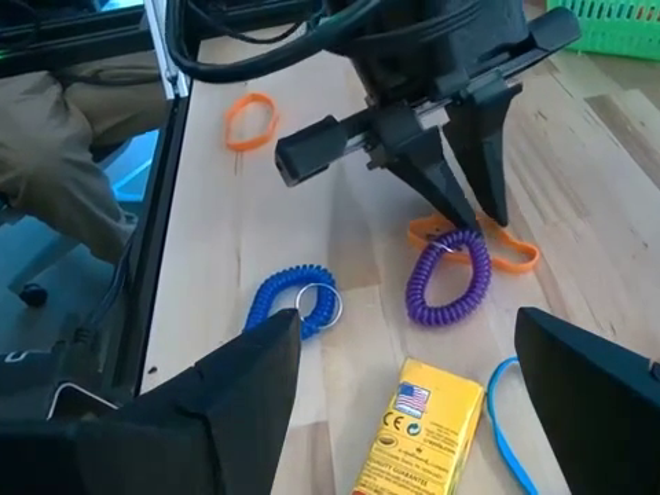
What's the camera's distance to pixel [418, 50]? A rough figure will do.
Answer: Roughly 0.20 metres.
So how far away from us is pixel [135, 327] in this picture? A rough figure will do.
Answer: It's about 0.26 metres away.
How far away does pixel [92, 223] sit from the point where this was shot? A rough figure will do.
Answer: It's roughly 0.96 metres from the lens.
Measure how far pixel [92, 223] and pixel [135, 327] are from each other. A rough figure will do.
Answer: roughly 0.80 metres
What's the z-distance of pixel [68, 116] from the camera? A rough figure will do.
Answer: Its depth is about 0.90 metres.
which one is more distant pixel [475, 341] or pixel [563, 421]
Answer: Pixel [475, 341] sits farther back.
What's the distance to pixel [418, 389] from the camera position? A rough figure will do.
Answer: The camera is 0.20 metres from pixel [418, 389].
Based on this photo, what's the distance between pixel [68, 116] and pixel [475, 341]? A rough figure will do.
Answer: Close to 0.94 metres.
